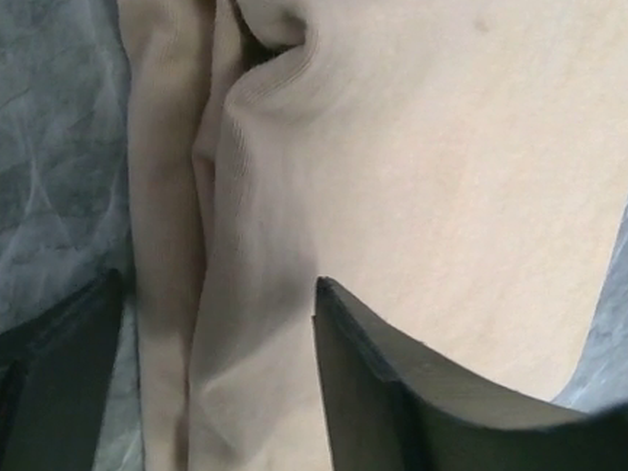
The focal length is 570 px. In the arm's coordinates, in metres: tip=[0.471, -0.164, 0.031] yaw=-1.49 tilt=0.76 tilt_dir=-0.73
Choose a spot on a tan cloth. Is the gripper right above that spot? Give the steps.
Tan cloth: pixel (432, 147)
Spot straight below the gripper: (215, 287)
Gap right in the image ≈ 0.071 m
Gap up in the image ≈ 0.029 m
Image right, in the arm's axes = (cos(yaw), sin(yaw)) = (cos(-1.49), sin(-1.49)) = (0.081, -0.997)
Image up, in the arm's axes = (-sin(yaw), cos(yaw)) = (0.997, 0.081)
Move = gap right · image right + gap up · image up = 0.071 · (0.081, -0.997) + 0.029 · (0.997, 0.081) = (0.035, -0.068) m
Goal = tip + move = (0.471, -0.164) + (0.035, -0.068) = (0.506, -0.232) m
Length of the move = √(0.035² + (-0.068)²) = 0.076 m
Lined up (within 0.02 m)? 0.076 ≥ 0.02, so no
